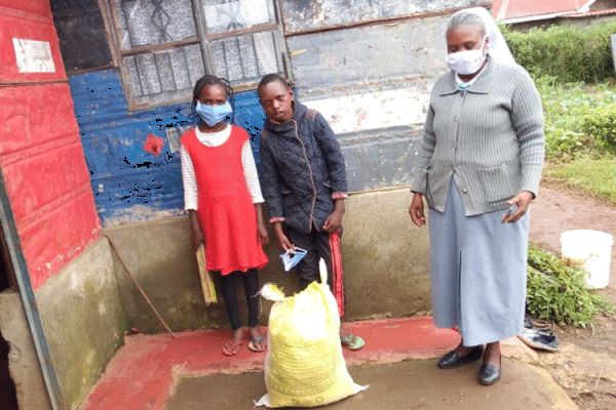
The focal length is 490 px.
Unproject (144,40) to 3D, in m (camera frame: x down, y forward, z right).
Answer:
(-1.05, 3.14, -1.05)

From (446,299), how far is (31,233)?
2.23 metres

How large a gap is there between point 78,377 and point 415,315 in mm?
2228

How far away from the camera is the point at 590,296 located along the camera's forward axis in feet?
11.7

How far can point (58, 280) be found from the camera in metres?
2.76

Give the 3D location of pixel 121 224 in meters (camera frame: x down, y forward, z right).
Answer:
(0.14, 3.42, -1.30)

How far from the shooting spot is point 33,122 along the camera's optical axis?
8.91 ft

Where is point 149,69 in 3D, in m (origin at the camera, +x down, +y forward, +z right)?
(-0.88, 3.18, -1.03)

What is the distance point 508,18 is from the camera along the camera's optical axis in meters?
19.3

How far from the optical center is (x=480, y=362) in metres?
2.79

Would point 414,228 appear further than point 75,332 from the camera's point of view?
Yes

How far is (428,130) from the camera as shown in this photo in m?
2.65

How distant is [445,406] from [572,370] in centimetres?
88

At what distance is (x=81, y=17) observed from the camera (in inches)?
121

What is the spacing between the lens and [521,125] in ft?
7.48

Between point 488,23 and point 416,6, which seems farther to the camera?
point 416,6

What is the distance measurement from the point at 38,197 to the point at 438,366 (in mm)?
2446

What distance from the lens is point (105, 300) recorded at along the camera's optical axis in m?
3.29

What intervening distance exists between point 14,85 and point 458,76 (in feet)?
7.50

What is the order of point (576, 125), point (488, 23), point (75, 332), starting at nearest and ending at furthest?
point (488, 23), point (75, 332), point (576, 125)

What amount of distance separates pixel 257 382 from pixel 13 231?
157cm

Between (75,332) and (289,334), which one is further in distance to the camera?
(75,332)

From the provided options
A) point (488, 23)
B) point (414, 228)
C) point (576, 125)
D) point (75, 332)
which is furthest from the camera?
point (576, 125)
